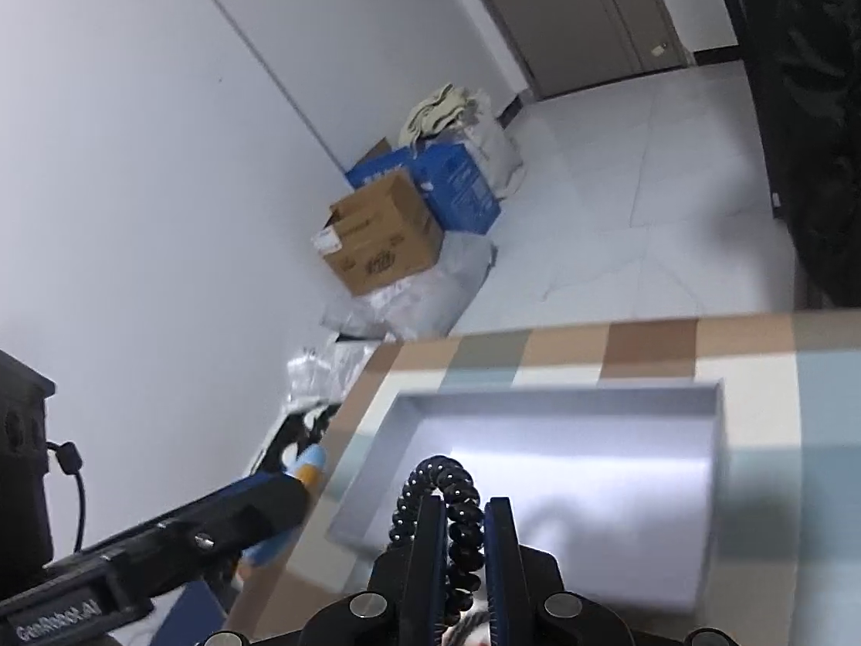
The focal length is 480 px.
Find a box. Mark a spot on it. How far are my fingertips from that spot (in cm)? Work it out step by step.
Where the fingertips would meet: at (469, 519), depth: about 12.9 cm
Box: at (377, 236), depth: about 111.6 cm
Ahead = object depth - fingertip depth = 111.6 - 12.9 = 98.7 cm
Right of the fingertips: about -21.7 cm
Down from the fingertips: about -40.8 cm
Total distance = sqrt(ahead^2 + right^2 + down^2) = sqrt(98.7^2 + (-21.7)^2 + (-40.8)^2) = 109.0 cm
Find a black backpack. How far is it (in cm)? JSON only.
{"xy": [828, 125], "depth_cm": 24.5}
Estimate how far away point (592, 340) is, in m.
0.323
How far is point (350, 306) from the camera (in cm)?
124.3
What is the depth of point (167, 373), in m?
0.910
